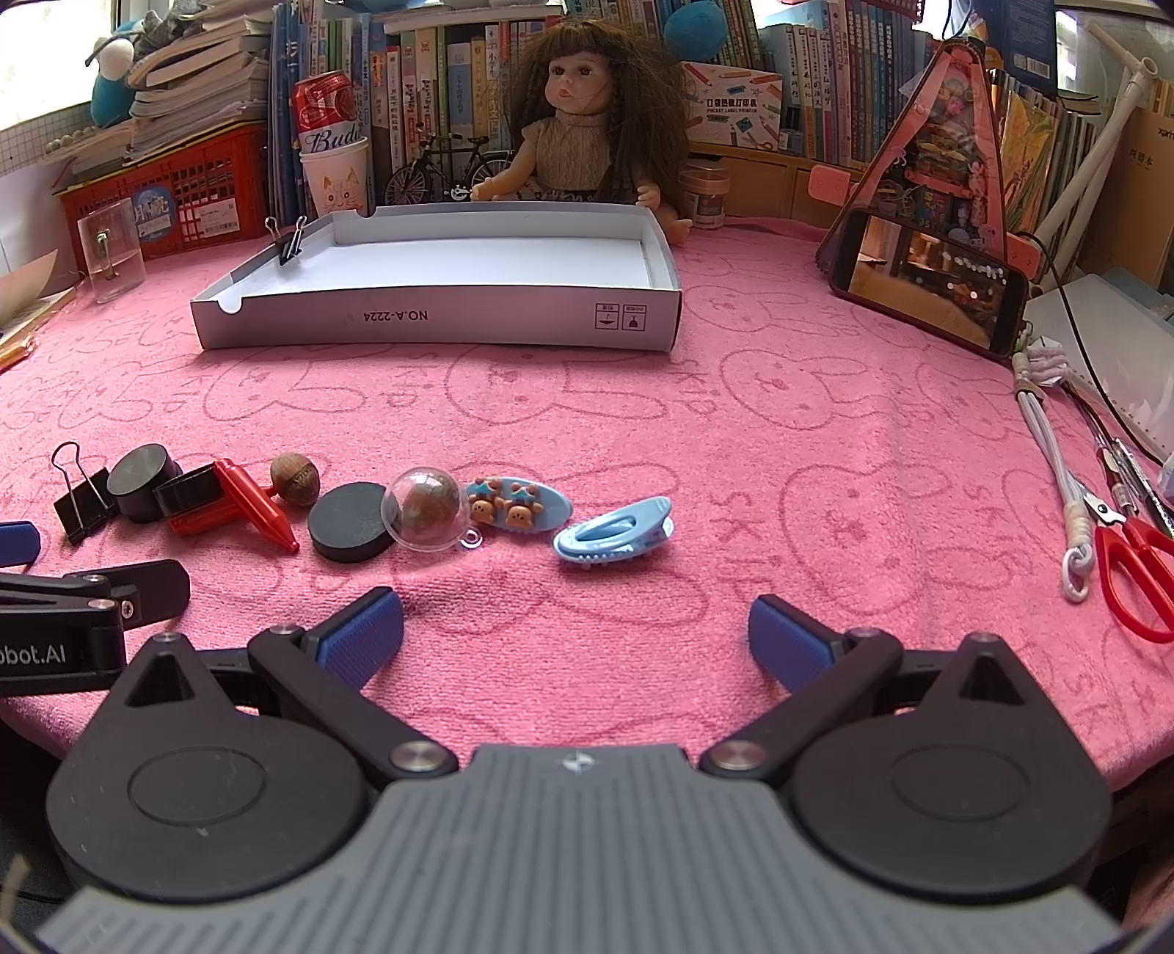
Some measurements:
<question>If this photo were flipped horizontally, which side of the small black binder clip located at (292, 243) would the ribbed light blue hair clip located at (613, 540) appear on, right or left?</question>
<answer>left</answer>
<question>Which side of the small black binder clip located at (292, 243), right or left as the camera sees it, would you poke so that it slides farther from the ribbed light blue hair clip located at (613, 540)?</question>
<answer>right</answer>
<question>If the photo were flipped upside down, which of the small black binder clip located at (292, 243) or the ribbed light blue hair clip located at (613, 540) would end up nearer the top edge?</question>
<answer>the ribbed light blue hair clip</answer>
